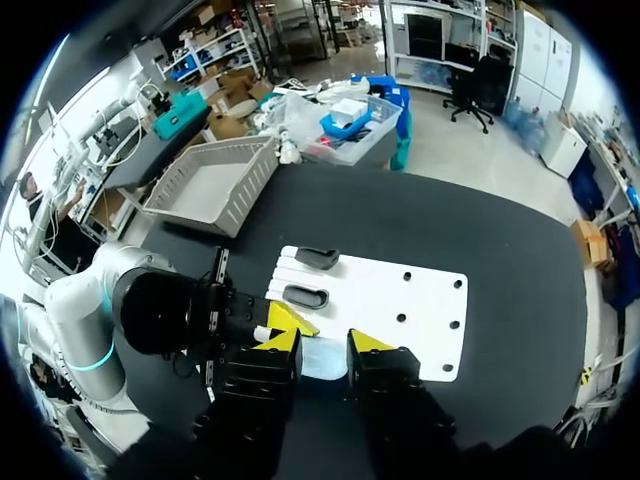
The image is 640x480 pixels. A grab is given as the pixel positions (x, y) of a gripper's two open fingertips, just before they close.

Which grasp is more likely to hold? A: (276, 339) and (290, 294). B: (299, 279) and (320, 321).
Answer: B

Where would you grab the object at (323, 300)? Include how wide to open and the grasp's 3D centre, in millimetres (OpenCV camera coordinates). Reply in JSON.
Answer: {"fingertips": [[304, 316], [313, 284]], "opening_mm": 48, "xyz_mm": [-22, 68, 289]}

